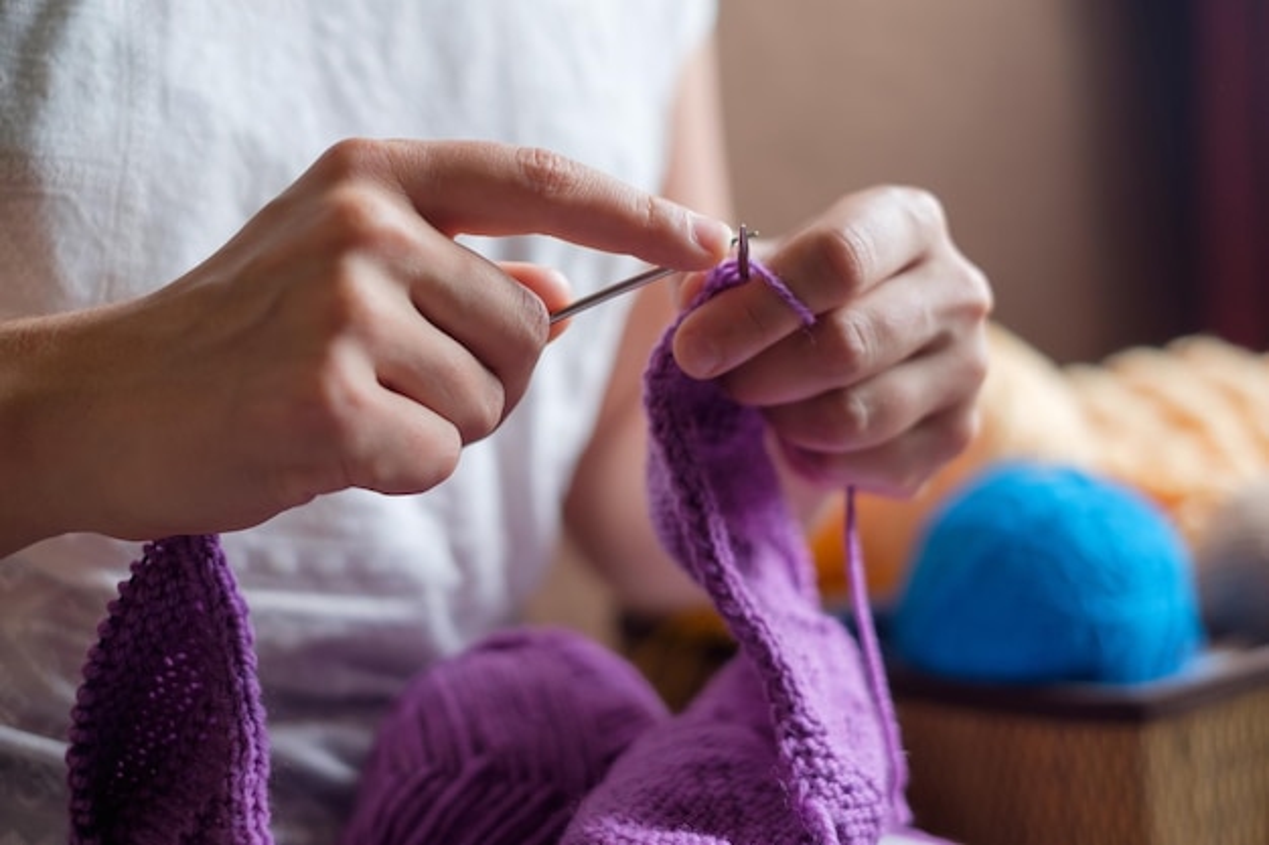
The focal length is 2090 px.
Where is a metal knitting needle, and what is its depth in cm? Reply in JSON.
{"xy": [645, 280], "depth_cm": 42.9}
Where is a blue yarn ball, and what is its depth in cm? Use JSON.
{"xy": [1049, 584], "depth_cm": 63.9}
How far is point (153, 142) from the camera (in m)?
0.484
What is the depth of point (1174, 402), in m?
0.840
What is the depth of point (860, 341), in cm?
46.3
